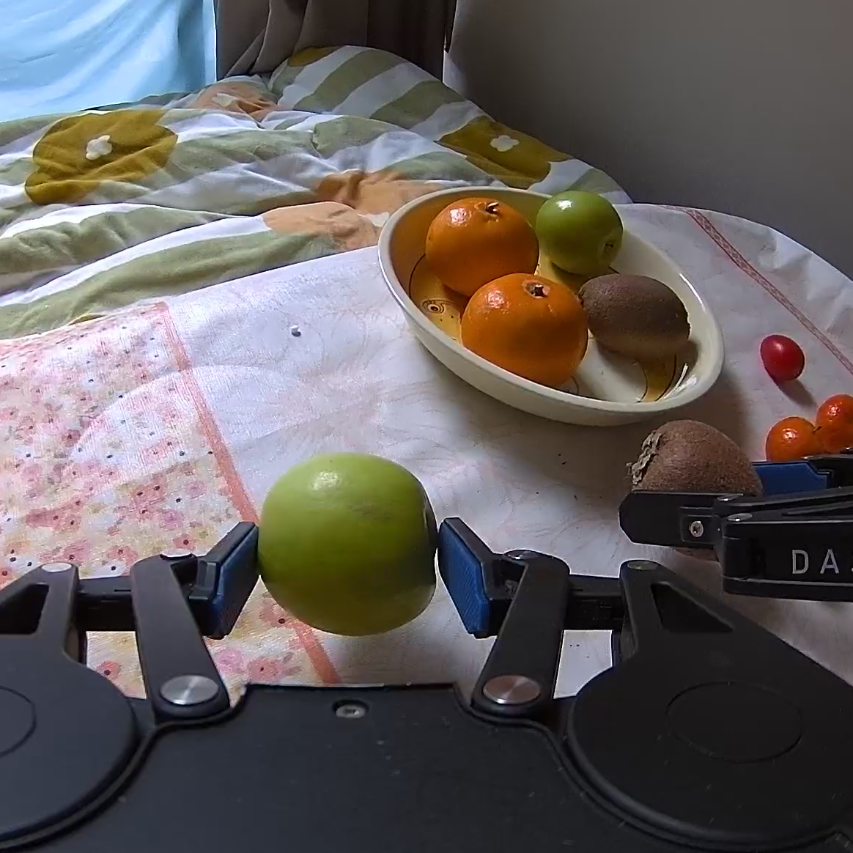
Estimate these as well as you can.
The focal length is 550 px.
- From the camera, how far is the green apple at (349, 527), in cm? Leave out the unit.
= 12.6
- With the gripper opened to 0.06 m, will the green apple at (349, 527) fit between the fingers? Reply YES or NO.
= YES
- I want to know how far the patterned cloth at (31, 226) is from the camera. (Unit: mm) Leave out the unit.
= 643
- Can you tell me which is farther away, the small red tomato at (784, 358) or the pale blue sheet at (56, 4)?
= pale blue sheet
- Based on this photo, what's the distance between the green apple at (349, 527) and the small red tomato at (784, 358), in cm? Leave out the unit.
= 33.2
